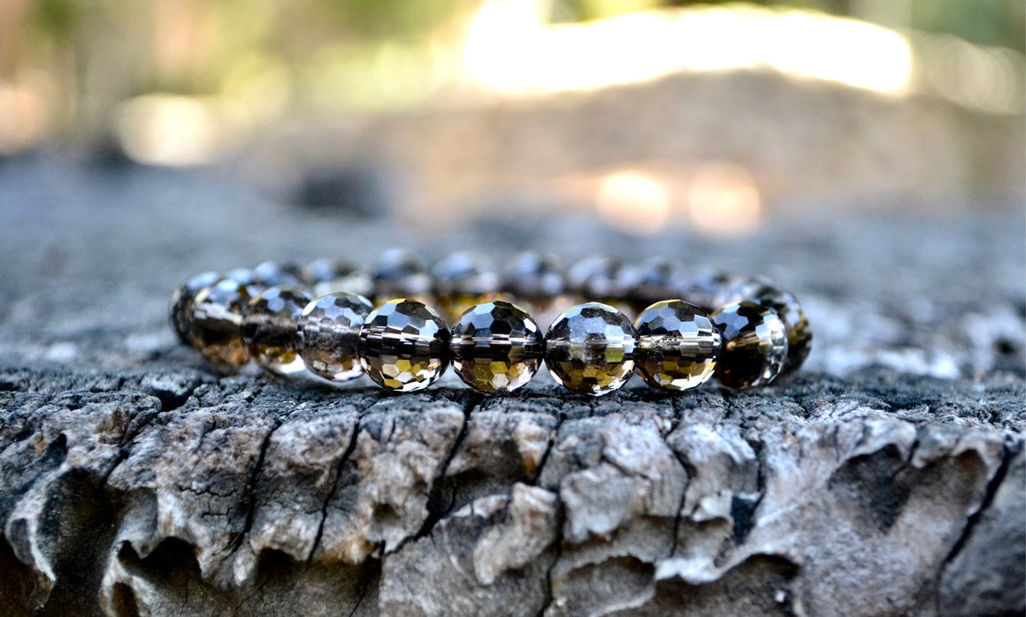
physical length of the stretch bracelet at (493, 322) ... 6.7 cm.
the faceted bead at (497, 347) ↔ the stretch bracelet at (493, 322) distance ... 0.3 cm.
